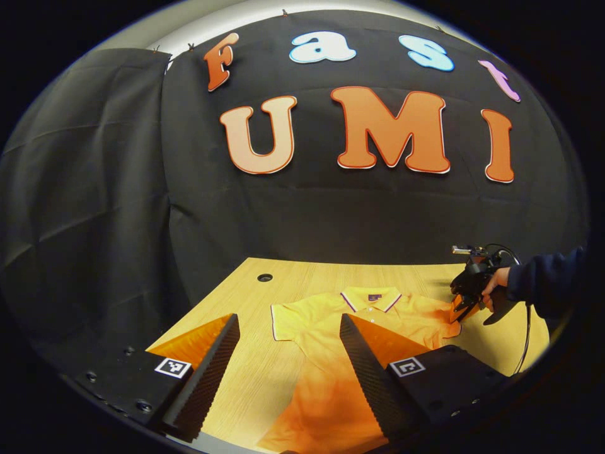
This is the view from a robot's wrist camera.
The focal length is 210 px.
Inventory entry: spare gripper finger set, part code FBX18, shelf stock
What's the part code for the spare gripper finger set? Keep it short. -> FBX18
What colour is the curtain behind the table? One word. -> Black
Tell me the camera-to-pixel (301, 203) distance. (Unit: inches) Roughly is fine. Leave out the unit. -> 28
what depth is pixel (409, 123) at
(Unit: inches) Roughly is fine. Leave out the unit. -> 19
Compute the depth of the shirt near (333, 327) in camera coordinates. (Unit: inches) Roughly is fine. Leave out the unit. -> 17
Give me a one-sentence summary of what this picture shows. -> A wrist-camera view of an open gripper over a wooden table with a yellow-orange polo shirt laid on it, a hand holding another gripper device at the right, and letters reading "Fast UMI" on a black backdrop.
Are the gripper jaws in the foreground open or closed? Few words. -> Open
